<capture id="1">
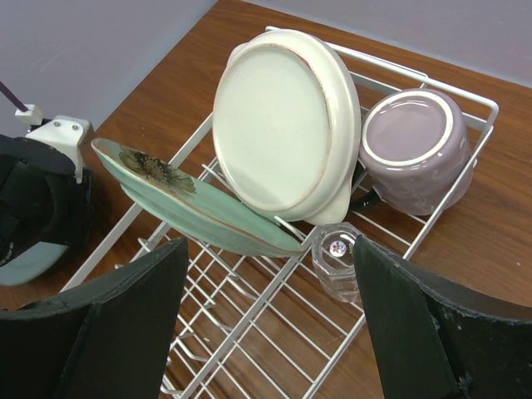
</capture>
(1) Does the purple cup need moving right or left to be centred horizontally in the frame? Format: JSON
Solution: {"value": "left"}
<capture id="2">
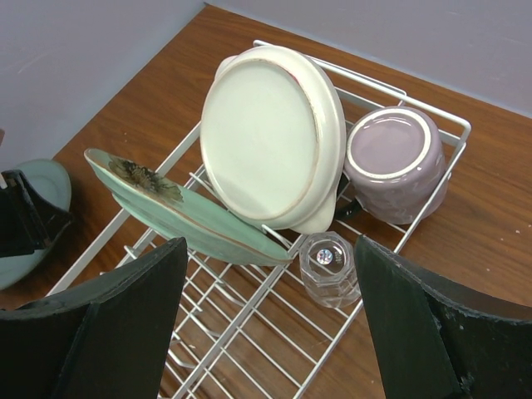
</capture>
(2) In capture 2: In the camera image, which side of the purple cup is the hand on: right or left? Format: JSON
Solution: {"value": "left"}
